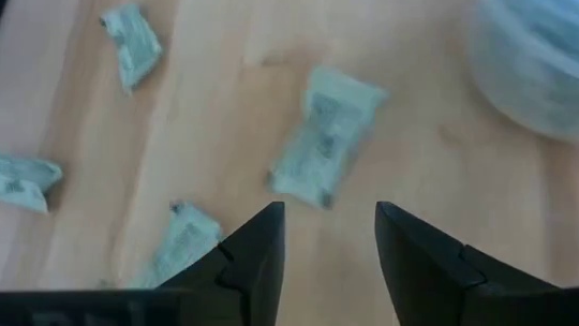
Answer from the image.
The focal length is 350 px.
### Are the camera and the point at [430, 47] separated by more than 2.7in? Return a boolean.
true

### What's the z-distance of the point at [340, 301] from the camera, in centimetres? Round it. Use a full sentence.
Looking through the camera, the point at [340, 301] is about 14cm away.

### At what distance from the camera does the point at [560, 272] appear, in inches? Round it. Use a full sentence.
Looking through the camera, the point at [560, 272] is about 5in away.

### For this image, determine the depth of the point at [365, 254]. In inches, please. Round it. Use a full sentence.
The camera sees the point at [365, 254] at a depth of 5in.

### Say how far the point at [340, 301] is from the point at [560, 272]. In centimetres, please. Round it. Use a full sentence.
Taking depth into account, the point at [340, 301] and the point at [560, 272] are 8cm apart.

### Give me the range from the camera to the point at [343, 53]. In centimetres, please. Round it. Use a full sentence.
The point at [343, 53] lies at roughly 16cm from the camera.

